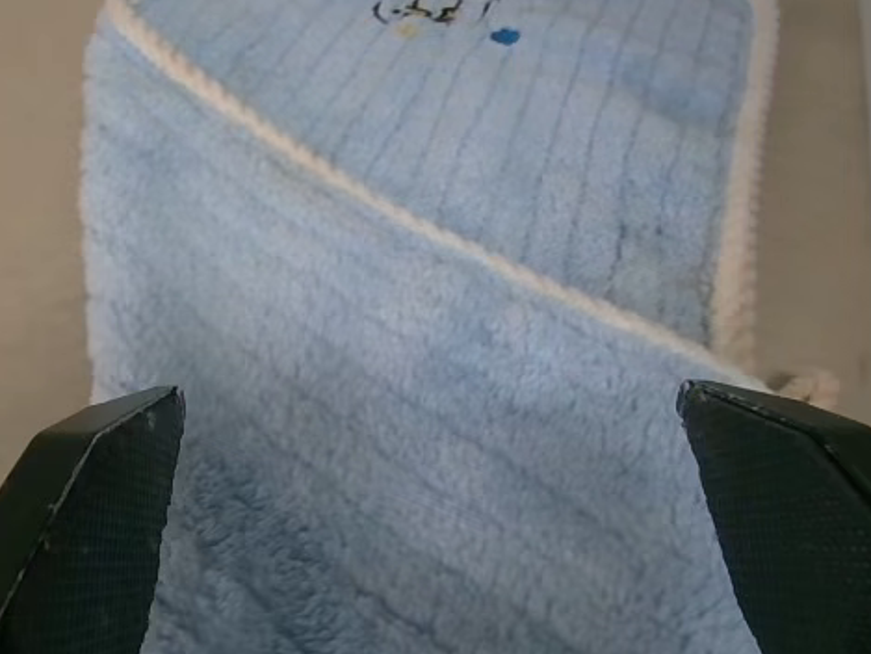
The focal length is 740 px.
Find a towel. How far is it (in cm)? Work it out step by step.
Pixel: (390, 220)
Endpoints: (95, 377), (746, 332)
Apparent span = √((746 - 95)² + (377 - 332)²) = 653 px
Real span ≈ 14.3 cm
Distance from the camera = focal length · real span / apparent span = 740 · 14.3 / 653 = 16.2 cm
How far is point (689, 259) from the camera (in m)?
0.182
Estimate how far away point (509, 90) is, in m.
0.222
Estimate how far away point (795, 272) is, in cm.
18.1
